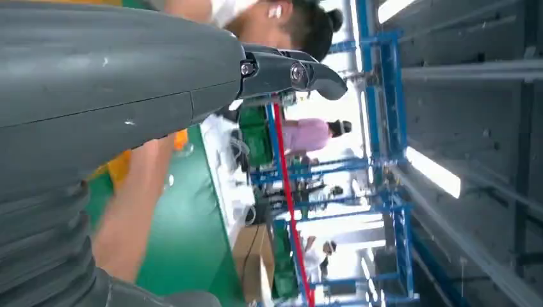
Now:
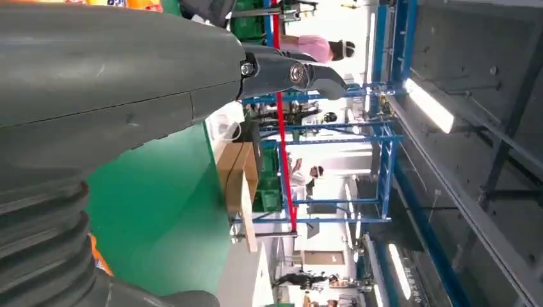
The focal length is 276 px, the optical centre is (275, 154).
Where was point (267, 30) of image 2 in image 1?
[269, 117]
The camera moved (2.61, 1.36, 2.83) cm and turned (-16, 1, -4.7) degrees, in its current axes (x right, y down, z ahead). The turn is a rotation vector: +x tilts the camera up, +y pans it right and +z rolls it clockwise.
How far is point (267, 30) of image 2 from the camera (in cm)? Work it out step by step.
Same point in image 1: (269, 117)
Lens distortion: small
Without the rotation = (269, 117) rotated by (16, -1, 4.7) degrees = (270, 33)
Shift in x = 270 - 267 = 3 px, too small to triangulate
Depth ≈ 203.3 cm
